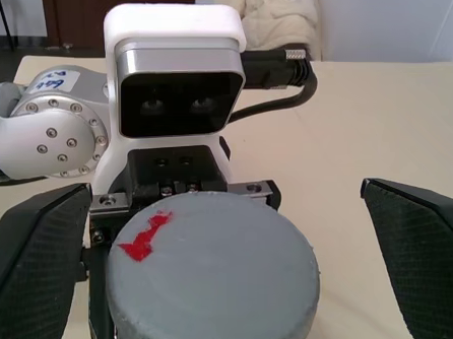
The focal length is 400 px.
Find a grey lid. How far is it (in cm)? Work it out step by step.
Location: (214, 298)
Endpoints: (108, 287), (319, 287)
Size in pixels = 319 − 108 = 211 px
Actual size ≈ 4.2 cm
Depth = focal length × actual size / size in pixels = 400 × 4.2 / 211 = 8.0 cm
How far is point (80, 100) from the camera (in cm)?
21.2
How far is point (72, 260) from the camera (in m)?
0.085
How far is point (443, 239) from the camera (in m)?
0.072
